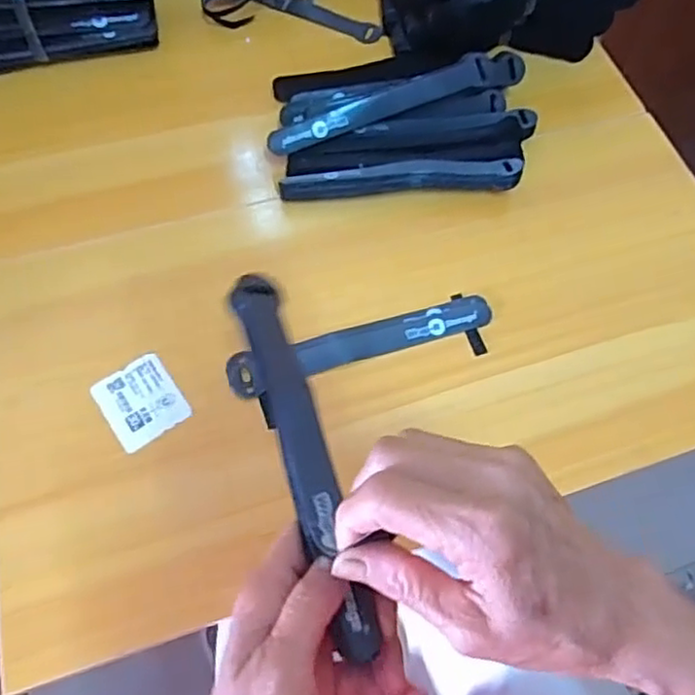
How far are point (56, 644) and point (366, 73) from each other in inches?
20.46

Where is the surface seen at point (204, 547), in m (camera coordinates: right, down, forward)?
(-0.093, 0.130, 0.447)

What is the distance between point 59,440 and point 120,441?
3.8 cm

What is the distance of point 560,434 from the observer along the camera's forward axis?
0.502 meters

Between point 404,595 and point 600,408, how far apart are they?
1.039 feet

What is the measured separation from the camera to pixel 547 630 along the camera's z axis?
0.234 m

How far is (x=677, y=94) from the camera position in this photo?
3.430 feet

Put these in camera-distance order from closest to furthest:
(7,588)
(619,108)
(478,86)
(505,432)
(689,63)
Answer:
(7,588) → (505,432) → (478,86) → (619,108) → (689,63)

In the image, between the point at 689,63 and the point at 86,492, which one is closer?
the point at 86,492

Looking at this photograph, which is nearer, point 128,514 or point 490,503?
point 490,503

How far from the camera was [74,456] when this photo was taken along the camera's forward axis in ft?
1.489

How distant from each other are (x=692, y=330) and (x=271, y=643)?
16.25 inches

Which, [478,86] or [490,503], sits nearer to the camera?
[490,503]

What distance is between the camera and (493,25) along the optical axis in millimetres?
597

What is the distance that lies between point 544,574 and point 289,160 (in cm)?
41.7

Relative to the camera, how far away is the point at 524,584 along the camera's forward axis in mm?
227

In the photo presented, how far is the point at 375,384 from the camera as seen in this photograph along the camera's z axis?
476 millimetres

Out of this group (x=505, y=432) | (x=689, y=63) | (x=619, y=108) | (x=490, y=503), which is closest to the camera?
(x=490, y=503)

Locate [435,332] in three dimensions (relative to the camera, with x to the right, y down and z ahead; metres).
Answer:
(0.068, -0.012, 0.497)

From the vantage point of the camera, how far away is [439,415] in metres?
0.482

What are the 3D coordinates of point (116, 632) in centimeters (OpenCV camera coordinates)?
(-13.8, 17.0, 41.8)

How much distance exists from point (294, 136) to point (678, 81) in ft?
2.658

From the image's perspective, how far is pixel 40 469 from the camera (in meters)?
0.446
